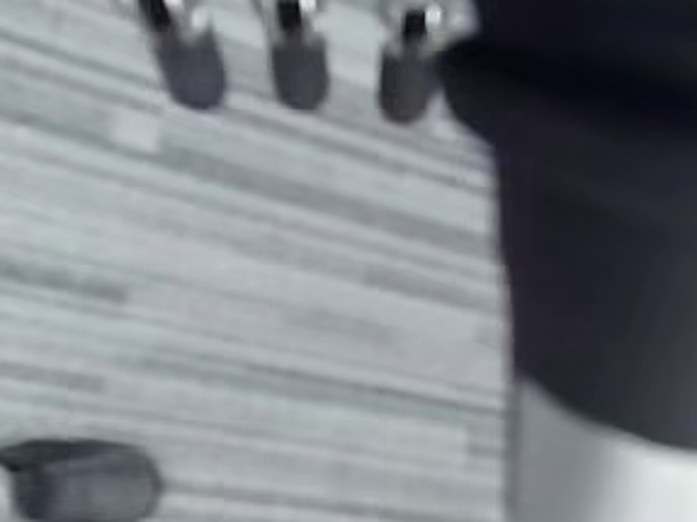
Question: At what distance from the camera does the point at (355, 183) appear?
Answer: 690mm

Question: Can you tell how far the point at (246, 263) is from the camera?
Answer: 646mm

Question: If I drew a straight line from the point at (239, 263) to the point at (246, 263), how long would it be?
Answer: 6mm

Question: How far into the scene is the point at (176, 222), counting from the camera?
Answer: 633mm

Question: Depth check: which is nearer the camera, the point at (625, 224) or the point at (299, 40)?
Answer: the point at (625, 224)

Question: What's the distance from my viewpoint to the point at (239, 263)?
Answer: 644mm

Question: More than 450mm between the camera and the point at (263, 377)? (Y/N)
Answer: Y

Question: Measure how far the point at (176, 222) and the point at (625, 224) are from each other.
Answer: 599mm

